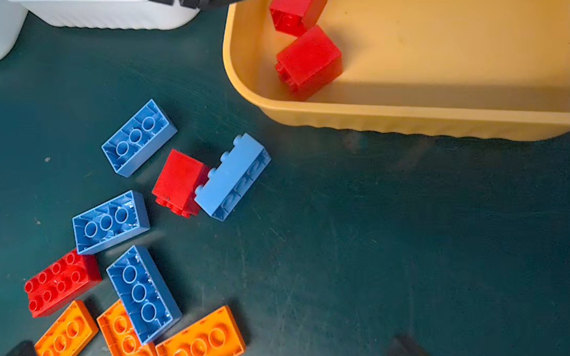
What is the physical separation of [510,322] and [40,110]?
0.45 meters

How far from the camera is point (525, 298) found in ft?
0.86

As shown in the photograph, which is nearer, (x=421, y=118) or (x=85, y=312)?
(x=421, y=118)

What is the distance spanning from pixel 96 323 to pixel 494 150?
336 millimetres

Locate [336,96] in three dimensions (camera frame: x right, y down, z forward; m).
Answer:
(0.038, -0.063, 0.306)

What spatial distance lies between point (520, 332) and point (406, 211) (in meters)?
0.09

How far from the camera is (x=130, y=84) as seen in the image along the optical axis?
0.34 meters

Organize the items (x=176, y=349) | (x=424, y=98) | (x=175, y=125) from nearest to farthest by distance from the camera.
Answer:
(x=176, y=349) < (x=424, y=98) < (x=175, y=125)

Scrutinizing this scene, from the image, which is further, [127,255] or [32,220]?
[32,220]

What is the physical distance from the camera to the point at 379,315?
26.6 cm

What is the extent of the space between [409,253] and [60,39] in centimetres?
41.3

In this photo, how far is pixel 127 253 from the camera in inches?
10.67

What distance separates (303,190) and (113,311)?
18.6 cm

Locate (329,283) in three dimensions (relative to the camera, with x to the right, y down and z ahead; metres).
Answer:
(0.029, 0.072, 0.273)

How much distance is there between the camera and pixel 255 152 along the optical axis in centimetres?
27.1

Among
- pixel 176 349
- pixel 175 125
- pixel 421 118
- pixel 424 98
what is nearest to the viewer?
pixel 421 118

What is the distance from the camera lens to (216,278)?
28.2 centimetres

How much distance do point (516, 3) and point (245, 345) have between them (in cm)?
31.3

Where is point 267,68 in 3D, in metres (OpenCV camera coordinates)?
(-0.019, -0.092, 0.315)

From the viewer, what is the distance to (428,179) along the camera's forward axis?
0.933 ft

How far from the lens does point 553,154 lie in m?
0.28

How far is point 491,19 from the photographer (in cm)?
30.7

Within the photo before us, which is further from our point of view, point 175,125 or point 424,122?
point 175,125
